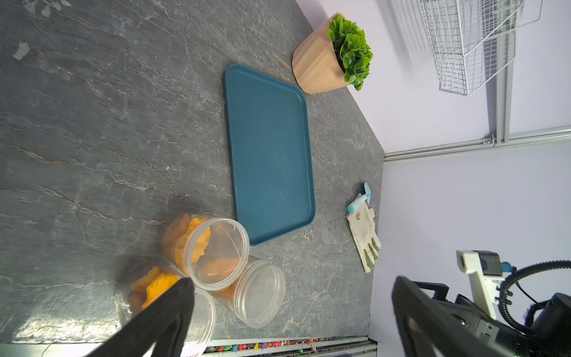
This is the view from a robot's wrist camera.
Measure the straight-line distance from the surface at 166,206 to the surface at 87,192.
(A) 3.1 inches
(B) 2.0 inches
(A)
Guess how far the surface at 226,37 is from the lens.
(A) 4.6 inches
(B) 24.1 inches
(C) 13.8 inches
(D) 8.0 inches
(C)
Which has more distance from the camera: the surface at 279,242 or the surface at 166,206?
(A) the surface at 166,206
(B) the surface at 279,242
(B)
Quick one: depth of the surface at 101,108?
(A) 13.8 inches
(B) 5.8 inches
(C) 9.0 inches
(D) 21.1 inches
(C)
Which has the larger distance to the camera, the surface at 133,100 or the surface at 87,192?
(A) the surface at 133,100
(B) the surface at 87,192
(A)
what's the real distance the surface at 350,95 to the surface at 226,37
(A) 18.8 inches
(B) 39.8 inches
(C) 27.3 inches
(A)
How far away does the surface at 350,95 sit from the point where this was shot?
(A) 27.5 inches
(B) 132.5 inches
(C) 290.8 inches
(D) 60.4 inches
(A)
